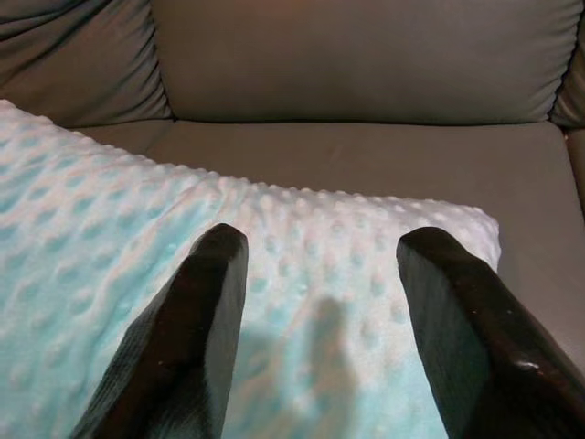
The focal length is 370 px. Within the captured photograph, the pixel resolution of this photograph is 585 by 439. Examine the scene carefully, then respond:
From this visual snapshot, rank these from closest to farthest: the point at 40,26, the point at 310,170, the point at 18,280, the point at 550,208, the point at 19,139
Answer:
the point at 18,280
the point at 19,139
the point at 550,208
the point at 310,170
the point at 40,26

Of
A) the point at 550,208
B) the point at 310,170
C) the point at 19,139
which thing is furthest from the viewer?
the point at 310,170

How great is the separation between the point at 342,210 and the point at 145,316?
0.178m

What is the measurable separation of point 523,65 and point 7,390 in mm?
489

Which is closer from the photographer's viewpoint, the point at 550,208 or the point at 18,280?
the point at 18,280

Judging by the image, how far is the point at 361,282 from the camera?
0.189 m

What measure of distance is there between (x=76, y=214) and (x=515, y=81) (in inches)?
17.04

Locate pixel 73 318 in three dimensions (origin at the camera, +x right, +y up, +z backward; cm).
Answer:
(-9.8, -4.6, -16.4)

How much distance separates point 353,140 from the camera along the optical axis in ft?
1.453

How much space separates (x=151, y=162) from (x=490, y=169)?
0.326 meters

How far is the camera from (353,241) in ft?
0.685

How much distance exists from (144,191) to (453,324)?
0.592ft

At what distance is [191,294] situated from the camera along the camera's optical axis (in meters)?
0.066

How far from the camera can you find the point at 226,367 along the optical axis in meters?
0.073

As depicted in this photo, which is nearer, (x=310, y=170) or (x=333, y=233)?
(x=333, y=233)

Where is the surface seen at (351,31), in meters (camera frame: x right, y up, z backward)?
(0.065, 0.206, -0.415)

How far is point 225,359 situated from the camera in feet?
0.233

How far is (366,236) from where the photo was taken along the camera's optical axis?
211 millimetres

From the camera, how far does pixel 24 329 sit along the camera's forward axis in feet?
0.528

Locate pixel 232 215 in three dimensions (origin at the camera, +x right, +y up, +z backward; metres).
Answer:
(-0.036, 0.000, -0.218)

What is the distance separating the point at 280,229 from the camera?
21.7 centimetres

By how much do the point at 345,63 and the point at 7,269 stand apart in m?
0.383

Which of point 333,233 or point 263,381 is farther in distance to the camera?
point 333,233
